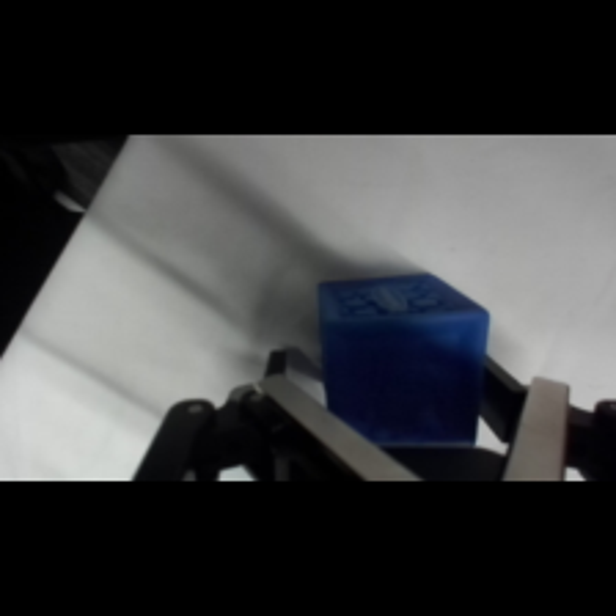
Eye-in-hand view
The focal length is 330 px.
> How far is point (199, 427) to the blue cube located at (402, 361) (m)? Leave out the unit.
0.068
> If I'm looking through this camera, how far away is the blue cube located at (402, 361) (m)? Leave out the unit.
0.115
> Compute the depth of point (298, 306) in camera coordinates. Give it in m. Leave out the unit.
0.159
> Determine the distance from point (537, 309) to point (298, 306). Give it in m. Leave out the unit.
0.115
